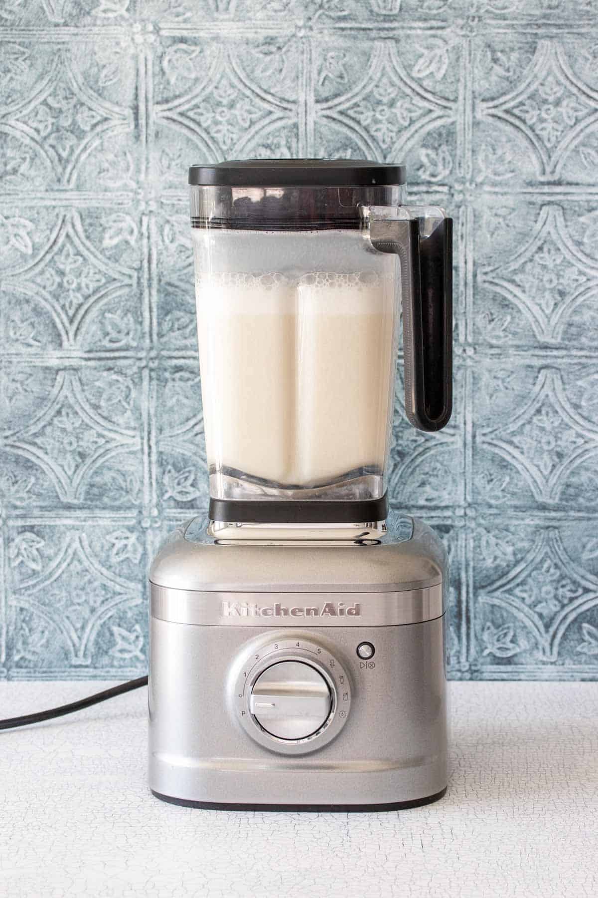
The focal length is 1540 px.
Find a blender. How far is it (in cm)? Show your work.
Pixel: (306, 500)
Opposite edges: (292, 805), (324, 163)
Apparent span = √((324 - 292)² + (805 - 163)²) = 643 px
Real span ≈ 41.3 cm
Depth = focal length · real span / apparent span = 1540 · 41.3 / 643 = 98.9 cm
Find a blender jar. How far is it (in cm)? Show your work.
Pixel: (310, 332)
Opposite edges: (302, 518), (318, 160)
Apparent span = √((318 - 302)² + (518 - 160)²) = 358 px
Real span ≈ 23.4 cm
Depth = focal length · real span / apparent span = 1540 · 23.4 / 358 = 100.7 cm
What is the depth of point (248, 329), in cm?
100.5
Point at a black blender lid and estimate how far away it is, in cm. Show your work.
Pixel: (297, 173)
Opposite edges: (189, 173), (404, 173)
Apparent span = 404 - 189 = 215 px
Real span ≈ 13.7 cm
Depth = focal length · real span / apparent span = 1540 · 13.7 / 215 = 98.1 cm
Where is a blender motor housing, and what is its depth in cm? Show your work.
Pixel: (310, 633)
Opposite edges: (149, 690), (442, 655)
Apparent span = √((442 - 149)² + (690 - 655)²) = 295 px
Real span ≈ 18.8 cm
Depth = focal length · real span / apparent span = 1540 · 18.8 / 295 = 98.1 cm
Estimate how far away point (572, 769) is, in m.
1.065
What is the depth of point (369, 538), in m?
1.015
